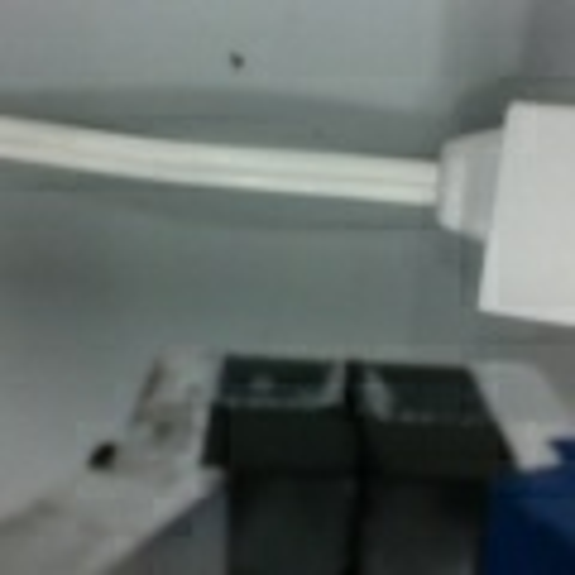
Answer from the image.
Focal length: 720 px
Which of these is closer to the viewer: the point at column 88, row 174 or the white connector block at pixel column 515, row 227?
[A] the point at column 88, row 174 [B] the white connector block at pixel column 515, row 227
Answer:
[B]
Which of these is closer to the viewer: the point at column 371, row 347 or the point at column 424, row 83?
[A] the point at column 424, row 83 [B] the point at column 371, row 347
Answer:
[A]
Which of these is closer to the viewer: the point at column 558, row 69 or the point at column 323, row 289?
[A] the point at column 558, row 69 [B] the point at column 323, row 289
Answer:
[A]
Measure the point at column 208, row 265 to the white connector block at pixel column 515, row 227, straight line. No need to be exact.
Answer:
2 inches
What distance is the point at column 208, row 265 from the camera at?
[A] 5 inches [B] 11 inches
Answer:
[A]
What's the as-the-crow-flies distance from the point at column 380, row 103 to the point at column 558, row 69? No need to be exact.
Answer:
1 inch
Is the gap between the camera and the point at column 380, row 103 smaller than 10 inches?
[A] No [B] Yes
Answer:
[B]
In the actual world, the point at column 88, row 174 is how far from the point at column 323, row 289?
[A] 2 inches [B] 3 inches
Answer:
[A]
